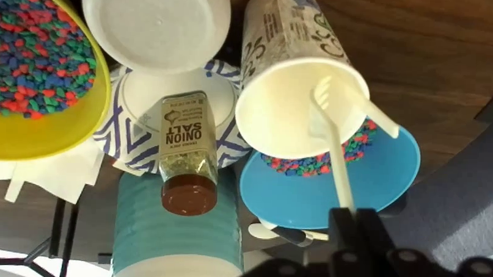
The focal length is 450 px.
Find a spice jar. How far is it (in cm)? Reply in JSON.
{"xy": [189, 152], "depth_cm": 37.2}
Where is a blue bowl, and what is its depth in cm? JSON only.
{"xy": [292, 201], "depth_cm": 50.7}
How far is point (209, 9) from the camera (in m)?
0.243
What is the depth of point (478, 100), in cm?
47.4
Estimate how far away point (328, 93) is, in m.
0.291
